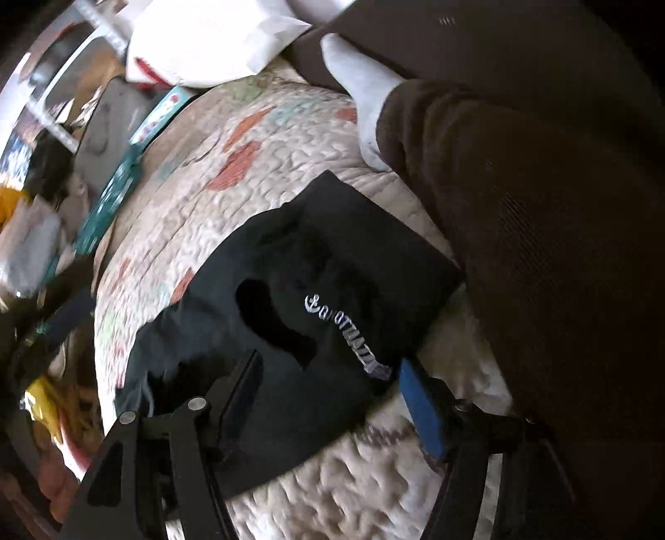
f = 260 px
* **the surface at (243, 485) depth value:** 14.0 cm.
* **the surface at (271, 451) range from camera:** 14.0 cm.
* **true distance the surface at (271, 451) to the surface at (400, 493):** 8.6 cm.
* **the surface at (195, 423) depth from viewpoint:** 6.2 cm.
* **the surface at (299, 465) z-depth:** 13.5 cm.
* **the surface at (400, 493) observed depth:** 10.0 cm.
